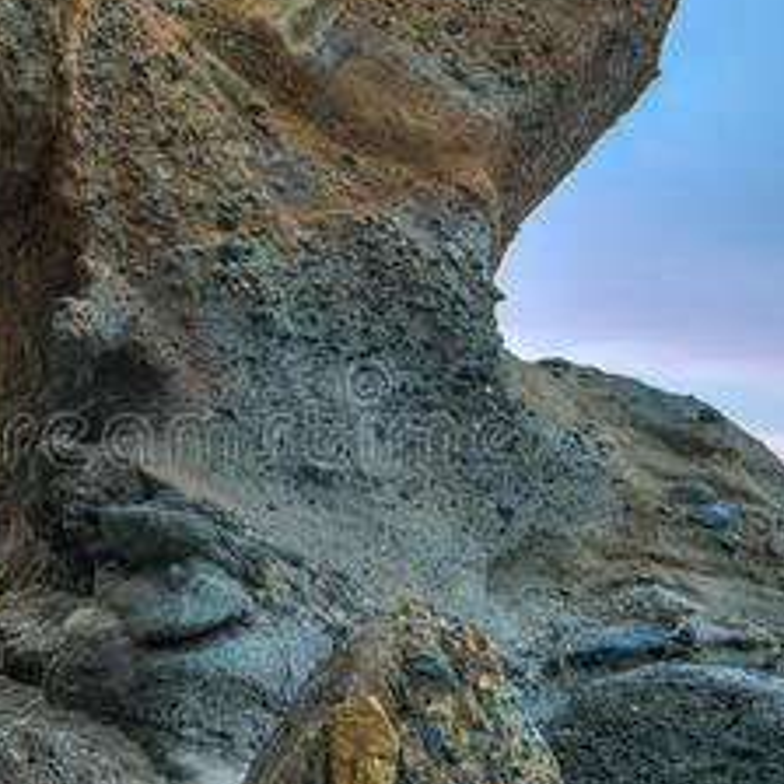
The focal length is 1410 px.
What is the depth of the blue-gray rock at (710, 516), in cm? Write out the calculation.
Opposite edges: (687, 518), (739, 512)
Actual size ≈ 33.6 cm
Size in the image = √((739 − 687)² + (518 − 512)²) = 52 px
Distance = focal length × actual size / size in the image = 1410 × 33.6 / 52 = 911.1 cm
